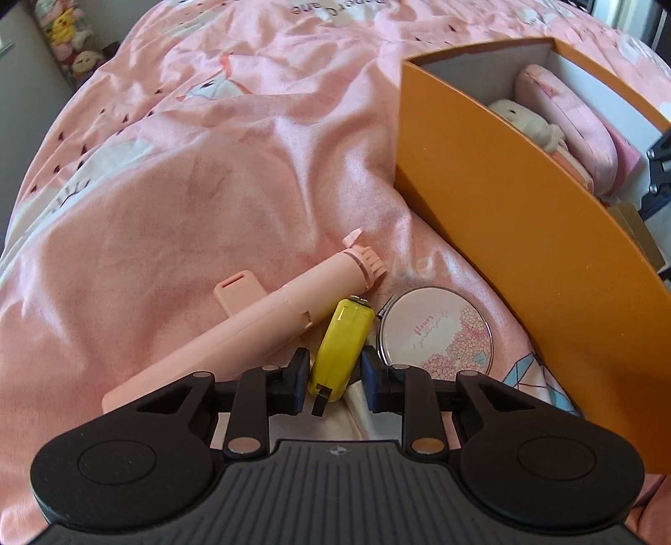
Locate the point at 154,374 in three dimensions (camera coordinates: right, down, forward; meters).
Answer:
(-0.086, 0.044, 0.125)

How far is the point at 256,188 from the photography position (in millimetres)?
192

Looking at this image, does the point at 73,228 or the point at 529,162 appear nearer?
the point at 529,162

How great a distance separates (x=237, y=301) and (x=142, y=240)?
0.07 m

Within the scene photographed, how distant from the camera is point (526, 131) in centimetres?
17.7

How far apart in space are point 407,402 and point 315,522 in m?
0.04

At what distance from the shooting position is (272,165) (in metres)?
0.20

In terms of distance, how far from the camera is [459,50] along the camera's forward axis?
5.91 inches

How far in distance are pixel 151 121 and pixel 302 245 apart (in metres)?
0.19

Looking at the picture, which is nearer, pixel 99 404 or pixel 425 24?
pixel 99 404

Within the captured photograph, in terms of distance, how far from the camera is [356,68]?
0.897 feet

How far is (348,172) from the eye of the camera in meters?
0.20

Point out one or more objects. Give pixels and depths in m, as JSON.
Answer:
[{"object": "orange box", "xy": [503, 218], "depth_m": 0.148}, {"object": "yellow tape measure", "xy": [342, 336], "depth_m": 0.141}, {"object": "pink selfie stick", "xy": [260, 327], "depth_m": 0.151}, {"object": "round floral compact", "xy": [436, 333], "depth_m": 0.172}]

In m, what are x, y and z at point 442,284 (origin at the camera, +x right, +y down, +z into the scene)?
(0.065, 0.003, 0.187)

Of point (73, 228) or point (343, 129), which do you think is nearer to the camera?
point (73, 228)

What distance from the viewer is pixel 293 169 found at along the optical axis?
203mm

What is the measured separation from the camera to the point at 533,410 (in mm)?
64

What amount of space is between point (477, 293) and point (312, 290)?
10.3 centimetres
